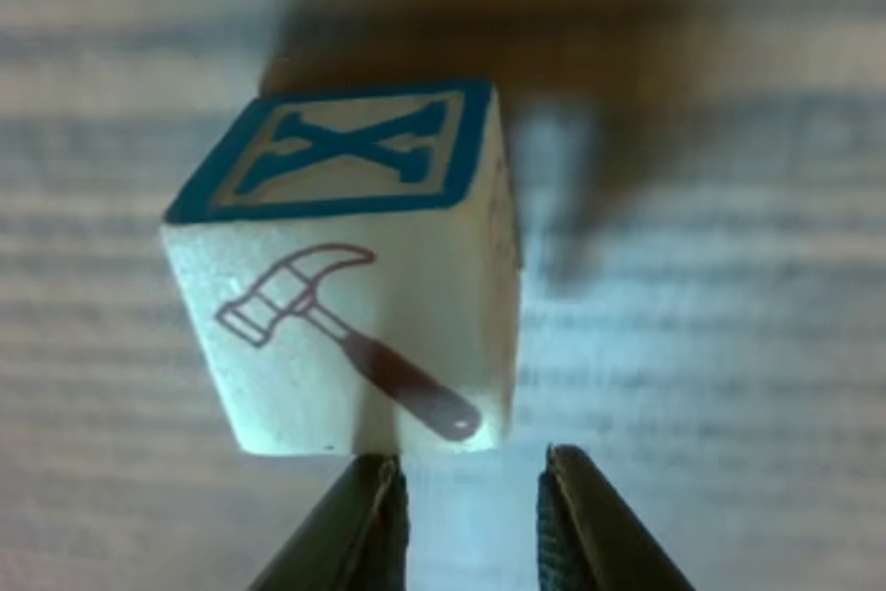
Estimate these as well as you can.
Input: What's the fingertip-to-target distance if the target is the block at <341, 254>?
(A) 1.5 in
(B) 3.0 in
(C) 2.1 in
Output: A
